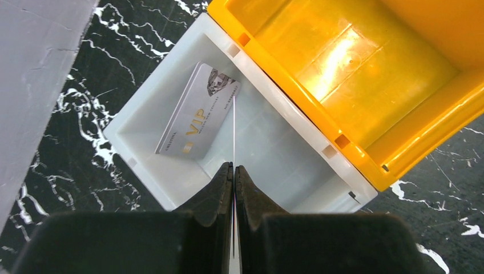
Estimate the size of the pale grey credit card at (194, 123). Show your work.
Real size: about 8.3 cm
Edges: (179, 156), (219, 73)
Apparent size = sqrt((219 - 179)^2 + (156 - 73)^2) = 92 px
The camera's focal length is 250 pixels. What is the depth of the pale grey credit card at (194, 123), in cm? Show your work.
Distance from the camera = focal length * real size / apparent size = 250 * 8.3 / 92 = 22.6 cm
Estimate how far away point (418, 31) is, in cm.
19.5
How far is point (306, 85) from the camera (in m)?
0.222
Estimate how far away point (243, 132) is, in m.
0.241
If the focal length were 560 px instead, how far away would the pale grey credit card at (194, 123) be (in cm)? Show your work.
Distance from the camera = focal length * real size / apparent size = 560 * 8.3 / 92 = 50.5 cm
